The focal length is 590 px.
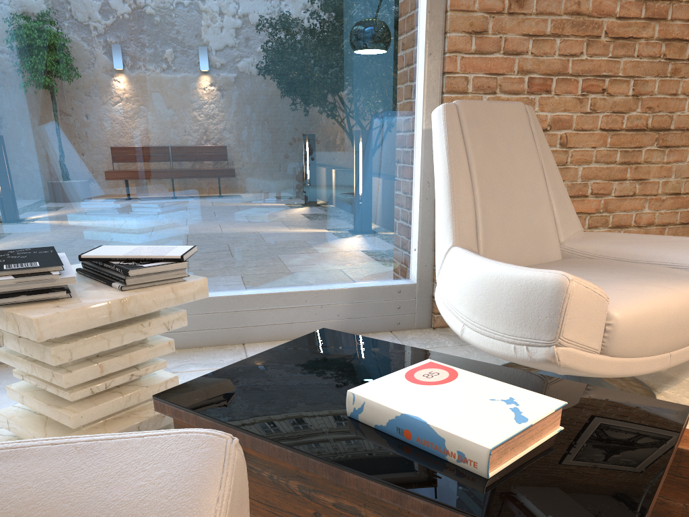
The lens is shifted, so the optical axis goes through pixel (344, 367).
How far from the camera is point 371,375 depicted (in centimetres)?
136

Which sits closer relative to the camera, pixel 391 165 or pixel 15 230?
pixel 15 230

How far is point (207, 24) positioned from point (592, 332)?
183cm

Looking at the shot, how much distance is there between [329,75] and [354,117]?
7.5 inches

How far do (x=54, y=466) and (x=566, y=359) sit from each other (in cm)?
127

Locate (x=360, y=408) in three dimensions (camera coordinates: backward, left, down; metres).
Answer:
(-1.12, -0.03, 0.08)

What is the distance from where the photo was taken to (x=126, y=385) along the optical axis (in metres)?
1.66

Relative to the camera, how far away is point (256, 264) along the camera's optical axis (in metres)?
2.61

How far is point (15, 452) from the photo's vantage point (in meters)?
0.68

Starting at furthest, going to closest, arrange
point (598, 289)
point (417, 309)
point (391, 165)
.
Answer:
point (417, 309) → point (391, 165) → point (598, 289)

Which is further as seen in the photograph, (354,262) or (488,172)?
(354,262)

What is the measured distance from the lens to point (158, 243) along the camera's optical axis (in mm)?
2480

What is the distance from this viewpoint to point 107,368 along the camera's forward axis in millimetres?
1533

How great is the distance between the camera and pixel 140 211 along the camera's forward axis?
242 cm

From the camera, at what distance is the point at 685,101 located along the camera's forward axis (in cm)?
272

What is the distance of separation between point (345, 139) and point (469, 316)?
3.74ft

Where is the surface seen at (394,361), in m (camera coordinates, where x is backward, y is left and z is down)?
(-1.44, -0.12, -0.01)

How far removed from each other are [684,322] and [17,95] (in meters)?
2.43

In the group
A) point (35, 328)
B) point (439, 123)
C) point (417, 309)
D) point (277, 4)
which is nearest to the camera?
point (35, 328)

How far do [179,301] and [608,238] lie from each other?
1631 millimetres

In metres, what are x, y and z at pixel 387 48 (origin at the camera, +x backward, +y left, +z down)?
(-2.43, -0.18, -1.32)

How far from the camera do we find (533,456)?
3.31 ft

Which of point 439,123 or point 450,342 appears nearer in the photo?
point 439,123
